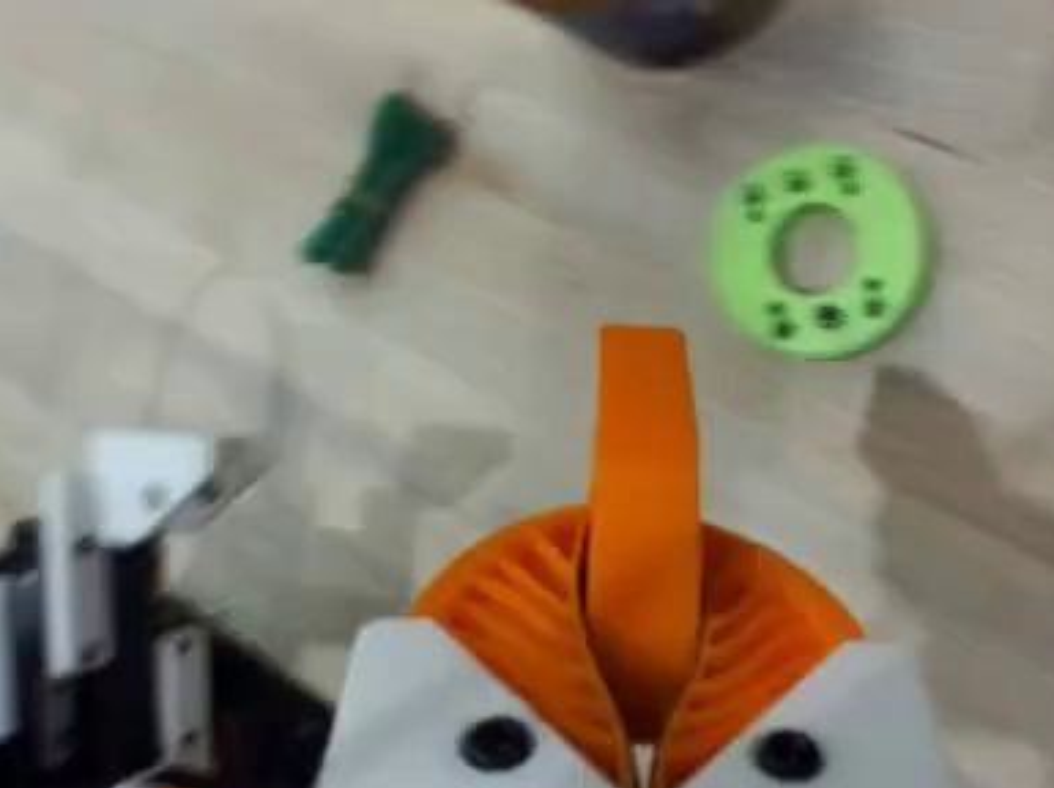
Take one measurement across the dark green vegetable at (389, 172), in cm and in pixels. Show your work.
Real span ≈ 9.1 cm
Edge pixels: (337, 272), (424, 107)
Span in pixels = √((424 - 337)² + (272 - 107)²) = 187 px
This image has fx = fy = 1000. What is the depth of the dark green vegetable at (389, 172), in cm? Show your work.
Depth = focal length × real span / span in pixels = 1000 × 9.1 / 187 = 48.7 cm
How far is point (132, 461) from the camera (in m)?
0.340
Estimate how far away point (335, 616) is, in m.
0.536
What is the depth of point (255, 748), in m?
0.544
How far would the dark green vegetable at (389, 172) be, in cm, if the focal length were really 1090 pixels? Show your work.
Depth = focal length × real span / span in pixels = 1090 × 9.1 / 187 = 53.0 cm
